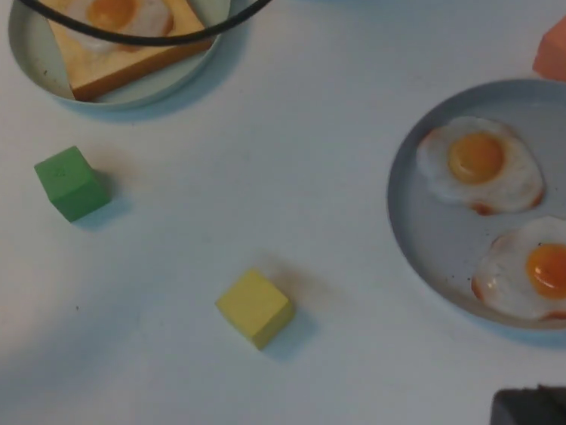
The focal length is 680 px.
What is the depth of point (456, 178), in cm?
47.4
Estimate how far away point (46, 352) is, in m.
0.484
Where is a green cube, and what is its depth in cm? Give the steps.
Location: (77, 192)
Endpoints: (56, 154), (87, 213)
Span in the image = sqrt((87 - 56)**2 + (213 - 154)**2) = 67 px
True span ~ 4.8 cm
Distance = focal length * true span / span in the image = 680 * 4.8 / 67 = 48.7 cm
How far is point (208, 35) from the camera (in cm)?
51.5
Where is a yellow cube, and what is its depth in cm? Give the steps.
Location: (254, 306)
Endpoints: (233, 284), (279, 331)
Span in the image = sqrt((279 - 233)**2 + (331 - 284)**2) = 66 px
True span ~ 4.3 cm
Distance = focal length * true span / span in the image = 680 * 4.3 / 66 = 44.3 cm
